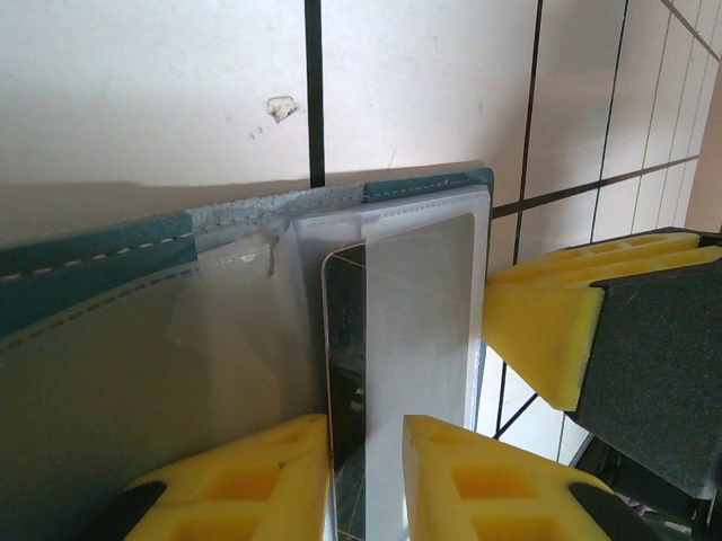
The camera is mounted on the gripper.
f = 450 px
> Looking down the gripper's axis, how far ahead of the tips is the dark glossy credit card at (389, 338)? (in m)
0.013 m
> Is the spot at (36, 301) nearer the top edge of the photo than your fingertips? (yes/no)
yes
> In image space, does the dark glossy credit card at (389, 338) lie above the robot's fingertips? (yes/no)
yes
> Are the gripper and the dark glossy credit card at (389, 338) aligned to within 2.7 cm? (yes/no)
yes
